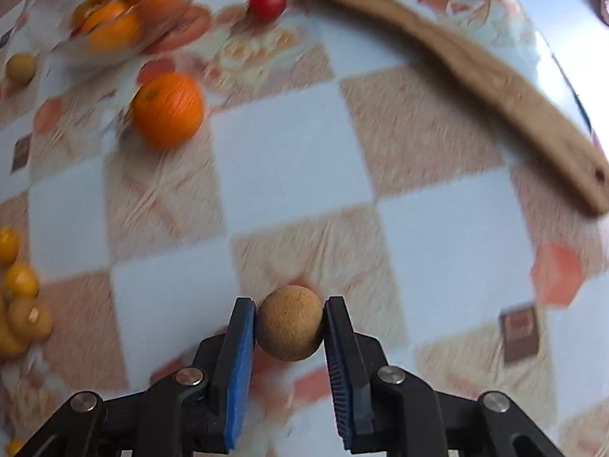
Query: I'm about to grab the tan round fruit at pixel (288, 332). How wide is it? I need it in cm. A rough figure will do. Reply in plain English.
Result: The real width of the tan round fruit at pixel (288, 332) is roughly 2 centimeters.
Query: So how far away from us is the wooden strip at pixel (511, 97) in this picture? I need it in cm. A rough figure will do. Reply in plain English.
Result: Along the camera's viewing axis, the wooden strip at pixel (511, 97) is 14 centimeters out.
Query: I want to know how far the tan round fruit at pixel (288, 332) is from the camera. I need it in cm. A rough figure will do. Reply in plain English.
Result: In this image, the depth of the tan round fruit at pixel (288, 332) is roughly 10 centimeters.
